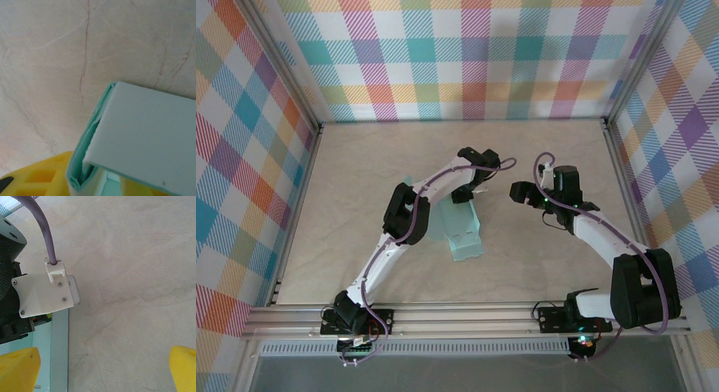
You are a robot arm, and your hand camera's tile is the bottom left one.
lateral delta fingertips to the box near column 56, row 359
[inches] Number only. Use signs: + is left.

+3.0

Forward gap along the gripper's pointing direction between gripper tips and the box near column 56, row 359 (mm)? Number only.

120

